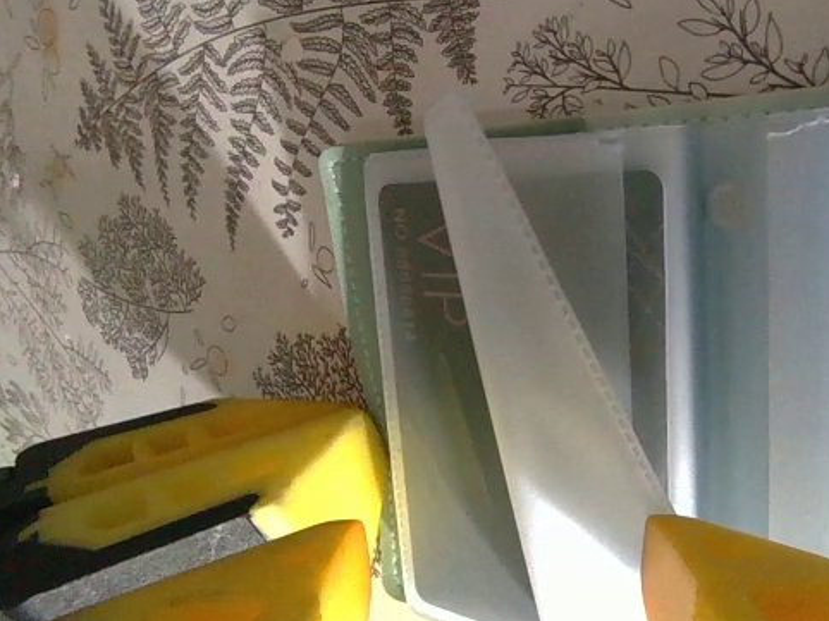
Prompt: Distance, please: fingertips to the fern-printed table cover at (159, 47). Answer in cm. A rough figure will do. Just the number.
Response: 16

